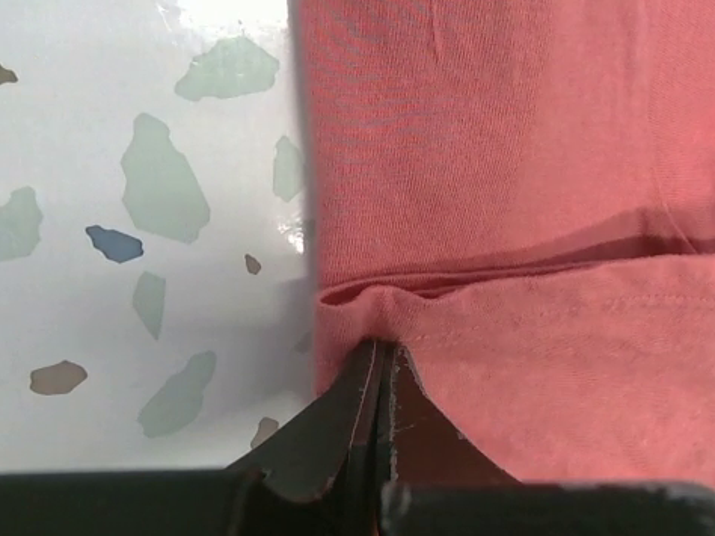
* **point-to-point distance pixel 52,337–the red shirt seen at 558,162:** 126 mm
* **farthest of pixel 510,465 and pixel 198,174:** pixel 510,465
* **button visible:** N
